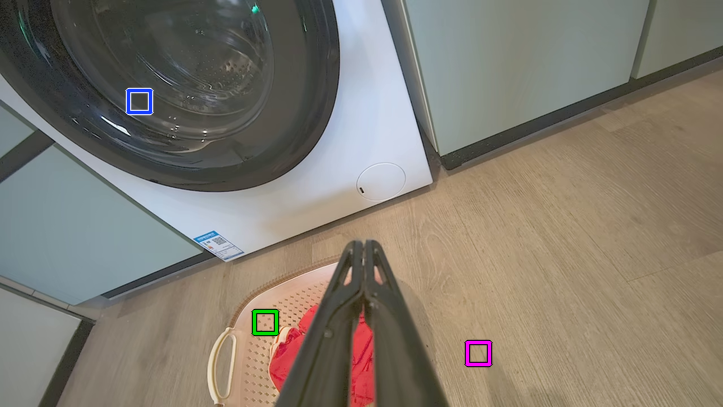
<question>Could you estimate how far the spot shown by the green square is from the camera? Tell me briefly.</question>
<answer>Estimated at 51 cm.</answer>
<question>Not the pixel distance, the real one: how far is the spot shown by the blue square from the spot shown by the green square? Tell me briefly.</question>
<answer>Approximately 44 cm.</answer>
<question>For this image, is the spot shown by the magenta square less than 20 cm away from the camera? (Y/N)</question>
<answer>N</answer>
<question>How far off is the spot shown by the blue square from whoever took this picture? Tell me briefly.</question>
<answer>46 cm.</answer>
